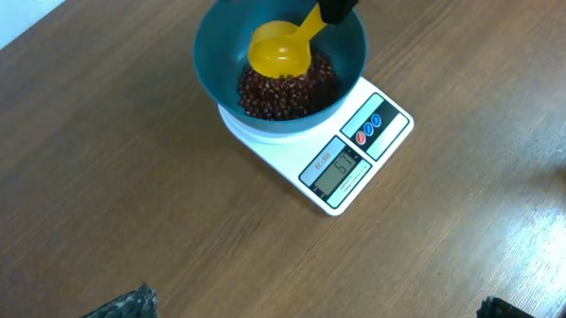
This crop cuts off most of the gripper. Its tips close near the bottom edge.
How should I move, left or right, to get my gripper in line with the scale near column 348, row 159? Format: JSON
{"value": "right"}
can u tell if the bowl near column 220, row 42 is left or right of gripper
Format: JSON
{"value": "left"}
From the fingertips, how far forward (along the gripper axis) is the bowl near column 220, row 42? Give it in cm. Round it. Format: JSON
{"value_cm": 33}
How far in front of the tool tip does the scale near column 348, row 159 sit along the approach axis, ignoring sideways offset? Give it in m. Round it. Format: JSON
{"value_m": 0.30}
